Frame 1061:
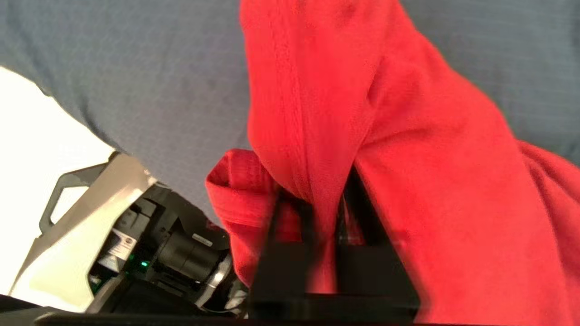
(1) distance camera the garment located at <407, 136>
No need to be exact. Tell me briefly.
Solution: Roughly 140 millimetres from the viewpoint.
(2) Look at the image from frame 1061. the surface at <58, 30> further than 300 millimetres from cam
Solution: nope
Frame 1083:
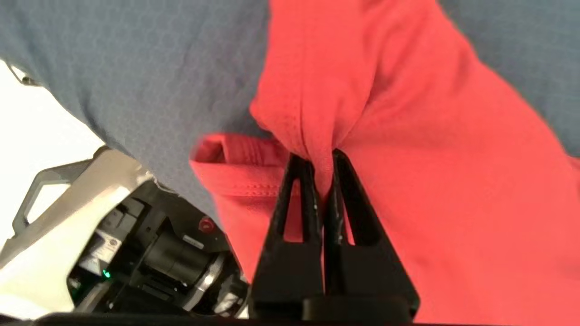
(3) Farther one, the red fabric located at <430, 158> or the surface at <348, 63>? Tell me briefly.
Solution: That would be the red fabric located at <430, 158>.
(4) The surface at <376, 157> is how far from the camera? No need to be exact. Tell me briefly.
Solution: The surface at <376, 157> sits about 153 millimetres away.
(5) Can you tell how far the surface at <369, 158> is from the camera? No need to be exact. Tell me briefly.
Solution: Looks like 152 millimetres.
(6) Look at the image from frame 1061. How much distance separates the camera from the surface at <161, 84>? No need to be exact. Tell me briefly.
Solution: Close to 176 millimetres.
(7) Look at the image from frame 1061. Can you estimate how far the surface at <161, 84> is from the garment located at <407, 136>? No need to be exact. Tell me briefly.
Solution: ~144 millimetres
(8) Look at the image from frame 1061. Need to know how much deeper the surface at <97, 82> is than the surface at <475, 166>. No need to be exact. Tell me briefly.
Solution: Around 39 millimetres, I think.
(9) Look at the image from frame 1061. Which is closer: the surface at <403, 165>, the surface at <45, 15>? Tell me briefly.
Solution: Looks like the surface at <403, 165>.
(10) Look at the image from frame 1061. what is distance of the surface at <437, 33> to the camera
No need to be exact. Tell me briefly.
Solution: Its depth is about 149 millimetres.
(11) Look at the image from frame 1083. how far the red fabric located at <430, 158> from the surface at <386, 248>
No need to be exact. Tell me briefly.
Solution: Somewhere around 91 millimetres.
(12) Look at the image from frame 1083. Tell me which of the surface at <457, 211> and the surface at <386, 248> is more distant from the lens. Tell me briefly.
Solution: The surface at <457, 211> is farther.
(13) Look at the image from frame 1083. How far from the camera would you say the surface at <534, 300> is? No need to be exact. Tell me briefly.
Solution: Roughly 174 millimetres from the viewpoint.
